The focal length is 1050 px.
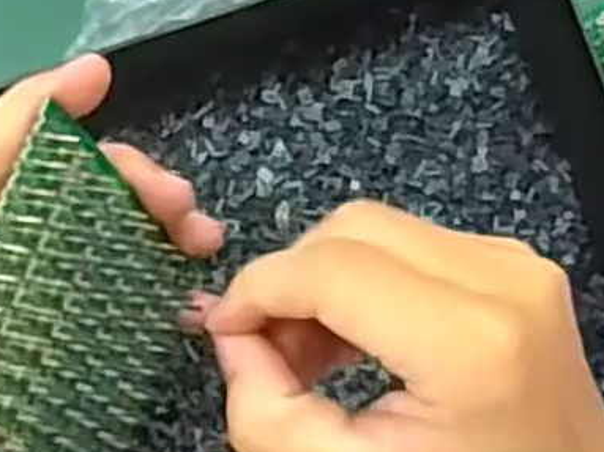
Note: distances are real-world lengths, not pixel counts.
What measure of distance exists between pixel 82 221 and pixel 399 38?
0.542 feet

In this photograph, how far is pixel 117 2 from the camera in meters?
0.364

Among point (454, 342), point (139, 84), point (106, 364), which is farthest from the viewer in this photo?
point (139, 84)

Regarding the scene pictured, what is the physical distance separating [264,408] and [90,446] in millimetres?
63

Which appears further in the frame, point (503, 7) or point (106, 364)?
point (503, 7)

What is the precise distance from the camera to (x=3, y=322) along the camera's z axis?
0.816ft

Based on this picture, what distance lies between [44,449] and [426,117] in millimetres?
191

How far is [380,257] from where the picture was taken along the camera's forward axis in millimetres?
242

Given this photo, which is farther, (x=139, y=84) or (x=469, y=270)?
(x=139, y=84)

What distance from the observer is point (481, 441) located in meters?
0.230

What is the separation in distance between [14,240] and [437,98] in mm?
190

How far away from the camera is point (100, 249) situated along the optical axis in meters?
0.281

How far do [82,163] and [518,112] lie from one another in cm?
18.6

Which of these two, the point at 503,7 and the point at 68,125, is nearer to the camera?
the point at 68,125

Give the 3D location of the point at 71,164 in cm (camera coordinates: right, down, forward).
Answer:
(-5.7, -1.5, 26.5)

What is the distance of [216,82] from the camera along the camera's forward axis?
0.382m

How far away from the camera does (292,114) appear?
383 millimetres

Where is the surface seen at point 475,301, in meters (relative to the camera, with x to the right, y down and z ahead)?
(0.039, 0.017, 0.231)

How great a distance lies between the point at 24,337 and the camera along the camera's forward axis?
10.08 inches

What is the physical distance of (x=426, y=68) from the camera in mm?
390

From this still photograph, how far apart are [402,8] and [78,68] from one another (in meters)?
0.164

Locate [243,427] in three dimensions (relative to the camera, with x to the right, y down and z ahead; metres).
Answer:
(-0.014, 0.048, 0.251)

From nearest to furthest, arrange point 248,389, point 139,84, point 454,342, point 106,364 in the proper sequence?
point 454,342, point 248,389, point 106,364, point 139,84
